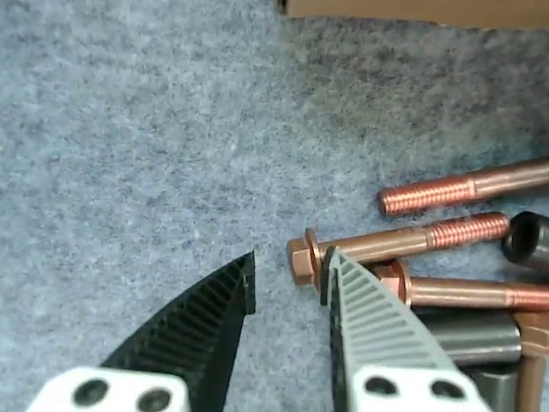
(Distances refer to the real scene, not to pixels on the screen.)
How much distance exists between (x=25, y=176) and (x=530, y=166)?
0.495 ft

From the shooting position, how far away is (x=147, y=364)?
0.263ft

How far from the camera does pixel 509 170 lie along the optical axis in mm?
117

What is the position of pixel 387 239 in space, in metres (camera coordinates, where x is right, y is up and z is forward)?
(0.036, -0.011, 0.116)

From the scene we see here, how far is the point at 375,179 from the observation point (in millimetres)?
123

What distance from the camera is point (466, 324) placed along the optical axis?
11.8cm

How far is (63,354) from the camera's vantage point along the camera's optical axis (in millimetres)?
130

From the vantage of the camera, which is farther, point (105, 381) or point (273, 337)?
point (273, 337)

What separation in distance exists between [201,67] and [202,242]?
2.09 inches

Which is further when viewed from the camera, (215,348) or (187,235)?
(187,235)

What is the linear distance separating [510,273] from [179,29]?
131mm

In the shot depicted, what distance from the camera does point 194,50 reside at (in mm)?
111

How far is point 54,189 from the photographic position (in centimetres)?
11.9

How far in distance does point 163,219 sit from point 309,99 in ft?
0.191

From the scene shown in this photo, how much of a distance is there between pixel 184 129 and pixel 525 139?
106 mm

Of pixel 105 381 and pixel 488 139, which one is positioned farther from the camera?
pixel 488 139

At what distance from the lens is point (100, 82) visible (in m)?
0.112

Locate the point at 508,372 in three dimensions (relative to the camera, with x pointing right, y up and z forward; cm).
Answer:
(7.4, -5.2, 11.9)

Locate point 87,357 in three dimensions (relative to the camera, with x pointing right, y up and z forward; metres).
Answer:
(-0.060, -0.052, 0.130)

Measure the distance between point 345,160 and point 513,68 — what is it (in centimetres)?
5.7

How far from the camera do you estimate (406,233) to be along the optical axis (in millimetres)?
117
